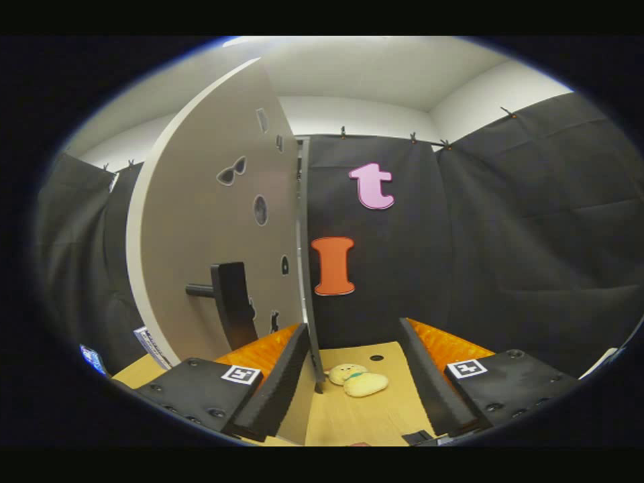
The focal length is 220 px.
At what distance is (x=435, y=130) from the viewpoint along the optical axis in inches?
74.79

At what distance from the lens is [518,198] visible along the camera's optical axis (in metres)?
0.653

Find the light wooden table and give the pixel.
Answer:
(351, 420)

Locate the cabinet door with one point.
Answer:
(204, 221)

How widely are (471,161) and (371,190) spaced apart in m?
0.621

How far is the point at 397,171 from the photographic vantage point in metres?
1.030

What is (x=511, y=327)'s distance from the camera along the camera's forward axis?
606mm

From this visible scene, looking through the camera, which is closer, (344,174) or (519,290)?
(519,290)

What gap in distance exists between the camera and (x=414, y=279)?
0.955 metres

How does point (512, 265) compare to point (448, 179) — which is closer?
point (512, 265)

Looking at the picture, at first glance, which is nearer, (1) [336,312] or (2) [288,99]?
(1) [336,312]

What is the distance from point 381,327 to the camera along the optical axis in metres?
0.952

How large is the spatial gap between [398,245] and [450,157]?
0.722m

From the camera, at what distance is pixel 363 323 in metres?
0.953

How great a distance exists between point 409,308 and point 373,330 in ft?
0.705

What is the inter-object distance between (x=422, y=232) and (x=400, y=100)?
6.488ft

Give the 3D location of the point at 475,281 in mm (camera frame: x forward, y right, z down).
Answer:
(840, 718, 213)

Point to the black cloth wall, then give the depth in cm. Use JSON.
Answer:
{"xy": [520, 235], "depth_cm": 64.6}

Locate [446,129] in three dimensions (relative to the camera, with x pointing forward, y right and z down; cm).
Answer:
(173.5, 123.4, -136.5)

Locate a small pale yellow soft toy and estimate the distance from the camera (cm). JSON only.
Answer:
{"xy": [358, 381], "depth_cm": 56.7}

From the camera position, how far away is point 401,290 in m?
0.953

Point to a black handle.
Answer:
[231,295]
